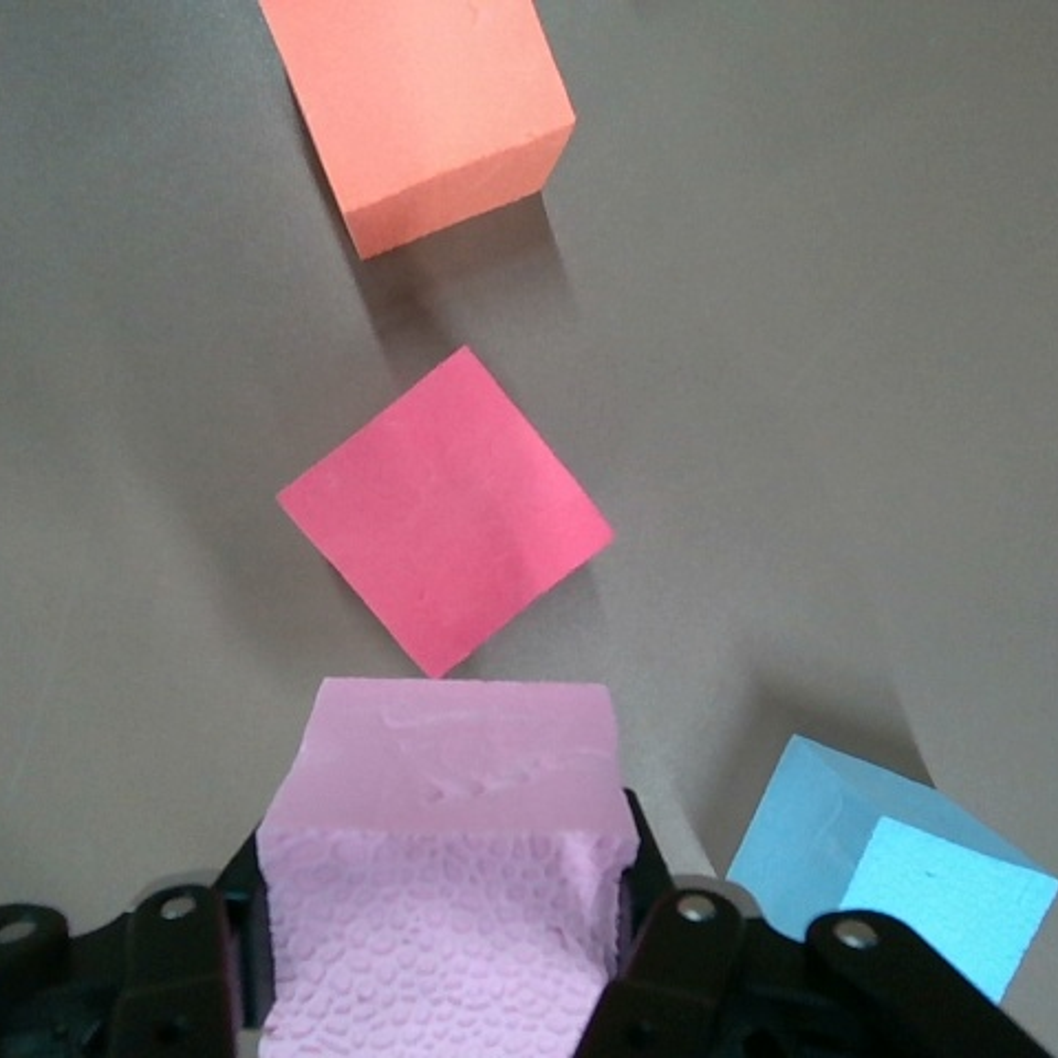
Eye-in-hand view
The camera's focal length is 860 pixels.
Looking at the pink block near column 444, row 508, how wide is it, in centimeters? I'd estimate 5.8 cm.
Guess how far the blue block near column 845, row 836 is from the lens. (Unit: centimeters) Around 24.4 cm.
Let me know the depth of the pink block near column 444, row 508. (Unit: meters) Maybe 0.210 m.
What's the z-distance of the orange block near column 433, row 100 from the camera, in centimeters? Looks like 19.8 cm.
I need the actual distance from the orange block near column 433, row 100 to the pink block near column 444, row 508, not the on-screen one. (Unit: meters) I get 0.095 m.
